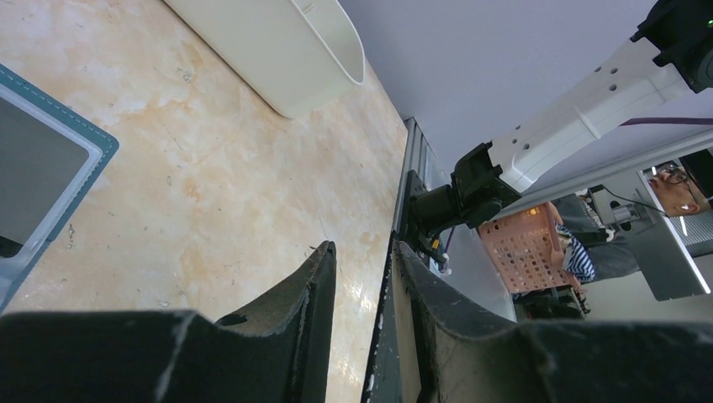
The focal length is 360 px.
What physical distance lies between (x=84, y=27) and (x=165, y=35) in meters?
0.057

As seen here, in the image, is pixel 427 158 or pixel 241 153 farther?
pixel 427 158

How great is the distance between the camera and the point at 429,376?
62mm

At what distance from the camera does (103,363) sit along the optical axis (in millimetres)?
31

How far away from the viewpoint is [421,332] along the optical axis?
0.232ft

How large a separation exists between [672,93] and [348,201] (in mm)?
341

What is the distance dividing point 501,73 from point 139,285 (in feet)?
2.384

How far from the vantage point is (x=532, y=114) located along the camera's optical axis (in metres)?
0.754

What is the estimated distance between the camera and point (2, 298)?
127mm

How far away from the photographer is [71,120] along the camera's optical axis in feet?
0.533

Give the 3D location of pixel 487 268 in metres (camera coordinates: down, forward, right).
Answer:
(0.161, 0.876, 0.301)

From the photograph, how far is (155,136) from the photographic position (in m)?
0.215

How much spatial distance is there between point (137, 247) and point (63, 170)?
0.161 ft

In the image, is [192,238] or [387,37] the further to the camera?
[387,37]

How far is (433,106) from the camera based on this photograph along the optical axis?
0.780 metres

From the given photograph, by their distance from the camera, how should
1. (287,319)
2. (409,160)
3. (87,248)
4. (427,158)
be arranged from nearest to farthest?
(287,319)
(87,248)
(409,160)
(427,158)

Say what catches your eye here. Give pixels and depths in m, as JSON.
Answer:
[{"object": "pink basket", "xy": [523, 245], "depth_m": 0.908}]

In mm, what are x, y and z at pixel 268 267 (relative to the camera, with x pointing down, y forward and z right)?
(47, 258, -67)
